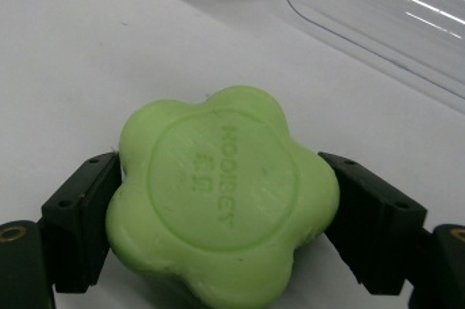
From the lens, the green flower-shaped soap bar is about 65 mm away.
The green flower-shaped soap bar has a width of 52 mm.
